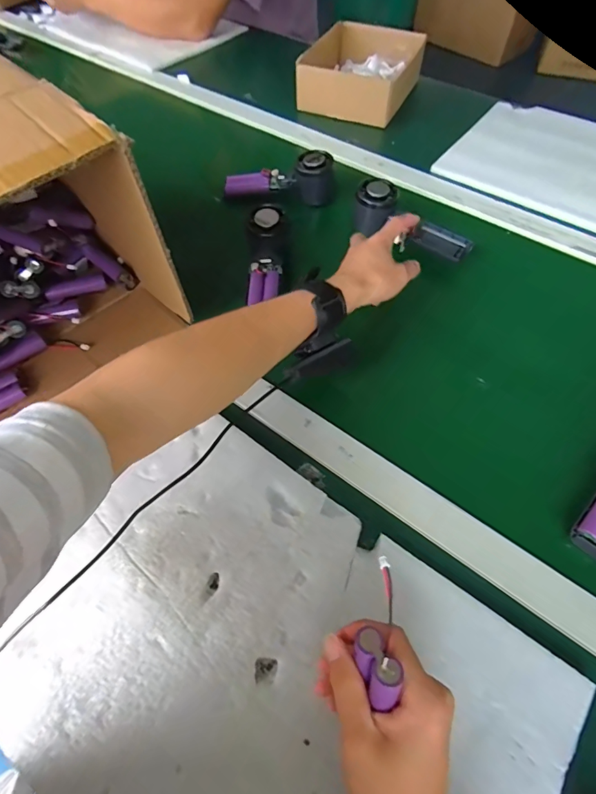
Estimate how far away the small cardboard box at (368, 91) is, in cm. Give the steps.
Endpoints: (296, 60), (416, 83)
Actual size ≈ 22.1 cm
Size in pixels = √((416 − 296)² + (83 − 60)²) = 122 px
Focal length ≈ 410 px
Depth = focal length × actual size / size in pixels = 410 × 22.1 / 122 = 74.3 cm
